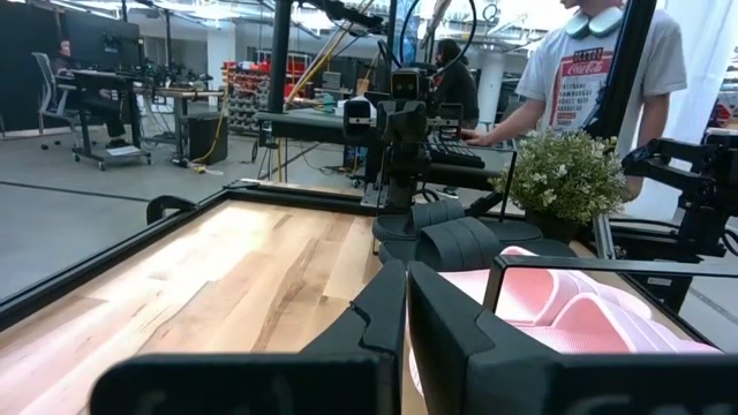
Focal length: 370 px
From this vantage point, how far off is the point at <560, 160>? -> 59.4 centimeters
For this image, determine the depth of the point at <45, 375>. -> 31.0 centimeters
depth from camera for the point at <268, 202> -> 78.5 centimeters
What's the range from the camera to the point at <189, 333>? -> 37.3 centimeters
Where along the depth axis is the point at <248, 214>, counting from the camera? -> 70.4 centimeters
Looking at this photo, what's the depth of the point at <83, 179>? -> 350.3 centimeters
